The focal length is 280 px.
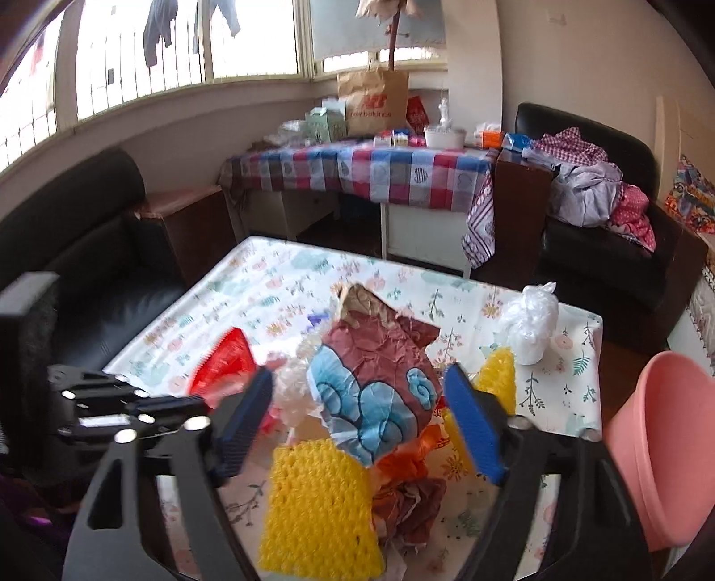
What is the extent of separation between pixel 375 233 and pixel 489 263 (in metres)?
0.747

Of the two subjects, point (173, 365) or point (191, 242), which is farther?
point (191, 242)

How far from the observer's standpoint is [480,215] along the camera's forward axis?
791 millimetres

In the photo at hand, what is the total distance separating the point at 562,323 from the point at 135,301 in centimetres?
88.9

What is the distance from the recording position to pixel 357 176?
3.157ft

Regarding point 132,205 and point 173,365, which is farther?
point 132,205

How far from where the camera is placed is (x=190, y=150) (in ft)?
3.413

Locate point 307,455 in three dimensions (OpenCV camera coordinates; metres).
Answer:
(-0.027, 0.084, 0.124)

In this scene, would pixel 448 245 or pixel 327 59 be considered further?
pixel 327 59

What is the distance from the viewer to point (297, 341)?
259 millimetres

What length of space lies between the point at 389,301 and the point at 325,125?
46.61 inches

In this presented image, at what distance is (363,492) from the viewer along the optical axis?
0.335 feet

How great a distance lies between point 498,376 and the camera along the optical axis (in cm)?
14.1

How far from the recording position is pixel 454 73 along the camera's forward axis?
99.1cm

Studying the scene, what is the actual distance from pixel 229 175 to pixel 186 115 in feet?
1.419

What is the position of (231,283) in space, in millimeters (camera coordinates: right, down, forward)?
(-181, -17, 362)

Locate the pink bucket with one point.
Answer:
(662, 447)

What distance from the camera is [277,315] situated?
0.306 meters
